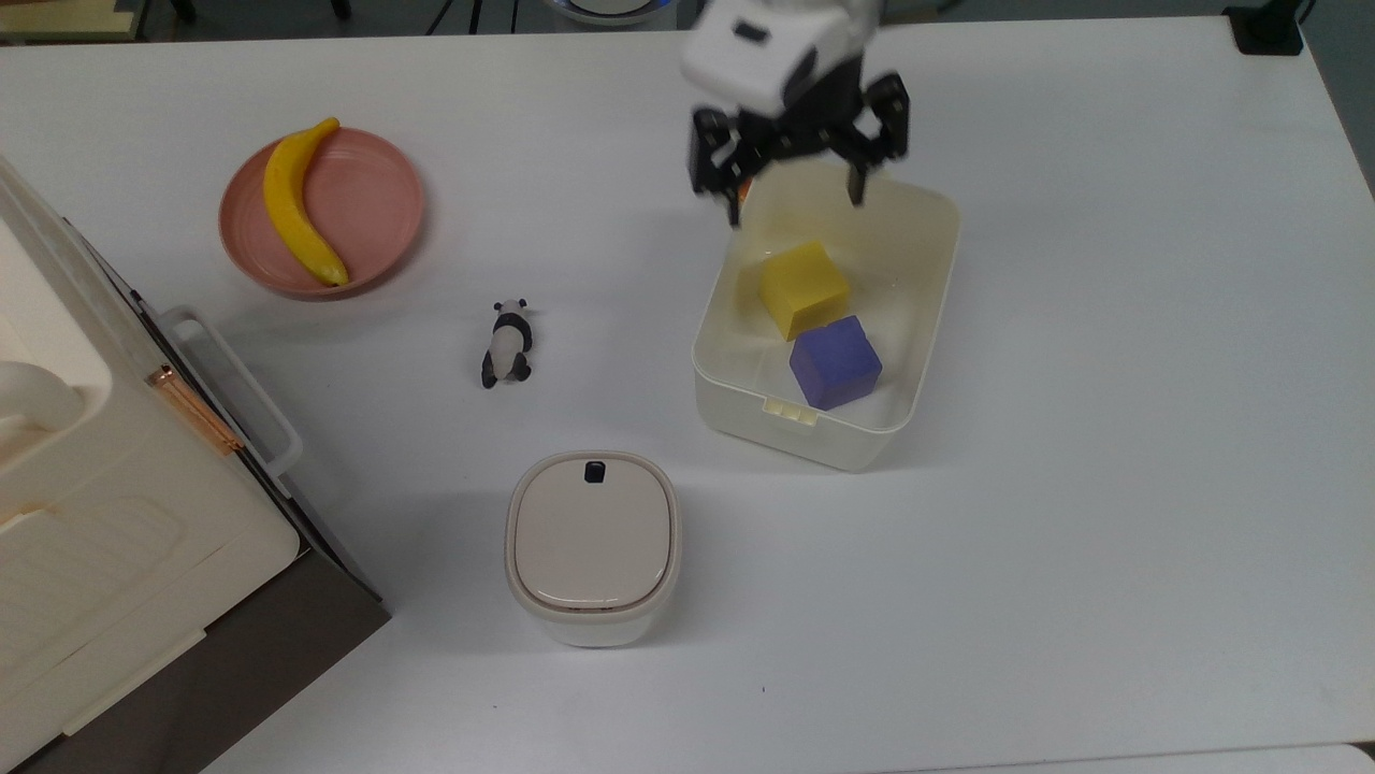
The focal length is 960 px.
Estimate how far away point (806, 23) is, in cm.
51.2
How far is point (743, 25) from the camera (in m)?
0.519
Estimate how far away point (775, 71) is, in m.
0.509
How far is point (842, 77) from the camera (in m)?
0.573
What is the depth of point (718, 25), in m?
0.523
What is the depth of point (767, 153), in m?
0.638
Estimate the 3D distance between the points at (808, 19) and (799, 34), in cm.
0.9
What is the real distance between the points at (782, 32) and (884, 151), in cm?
18.2
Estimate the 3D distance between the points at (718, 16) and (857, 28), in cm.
7.9
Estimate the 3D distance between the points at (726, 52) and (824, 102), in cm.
9.1
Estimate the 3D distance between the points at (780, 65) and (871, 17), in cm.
7.5
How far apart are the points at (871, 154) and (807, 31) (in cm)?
17.4
